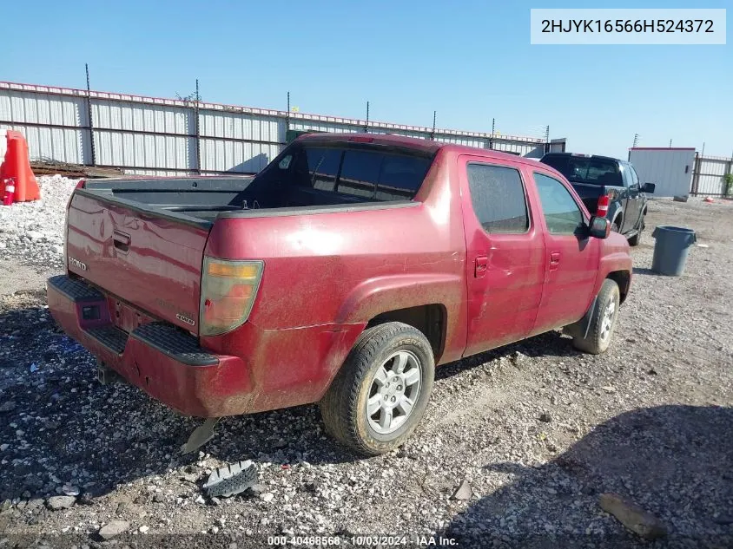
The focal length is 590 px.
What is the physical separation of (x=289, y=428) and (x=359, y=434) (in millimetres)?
611

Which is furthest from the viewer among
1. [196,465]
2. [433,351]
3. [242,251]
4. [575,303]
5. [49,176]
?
[49,176]

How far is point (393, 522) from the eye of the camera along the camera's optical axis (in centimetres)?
292

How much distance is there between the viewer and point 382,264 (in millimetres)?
3146

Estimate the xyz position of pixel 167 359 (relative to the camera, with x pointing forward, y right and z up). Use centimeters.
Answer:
(275, -93, -40)

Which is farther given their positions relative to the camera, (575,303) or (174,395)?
(575,303)

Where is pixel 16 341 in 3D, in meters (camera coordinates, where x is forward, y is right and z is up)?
(4.63, -2.74, -0.52)

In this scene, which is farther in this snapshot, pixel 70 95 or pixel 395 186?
pixel 70 95

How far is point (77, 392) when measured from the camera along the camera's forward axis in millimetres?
3888

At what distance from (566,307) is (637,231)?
9.12 metres

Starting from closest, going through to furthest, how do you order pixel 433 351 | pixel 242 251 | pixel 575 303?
pixel 242 251
pixel 433 351
pixel 575 303

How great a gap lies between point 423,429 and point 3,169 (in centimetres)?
1045

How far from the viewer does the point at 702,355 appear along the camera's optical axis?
5880 mm

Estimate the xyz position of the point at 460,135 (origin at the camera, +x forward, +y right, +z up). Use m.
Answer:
(26.42, 4.22, 6.23)

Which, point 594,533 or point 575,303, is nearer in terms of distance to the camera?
point 594,533

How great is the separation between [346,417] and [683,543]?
1.79 metres

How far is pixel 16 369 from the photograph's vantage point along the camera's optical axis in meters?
4.14

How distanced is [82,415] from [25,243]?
214 inches

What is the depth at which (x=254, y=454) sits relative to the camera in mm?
3372

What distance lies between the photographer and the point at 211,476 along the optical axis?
122 inches

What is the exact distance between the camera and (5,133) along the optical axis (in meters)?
11.9

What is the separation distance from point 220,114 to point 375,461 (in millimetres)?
19849

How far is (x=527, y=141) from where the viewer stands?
27.9 m
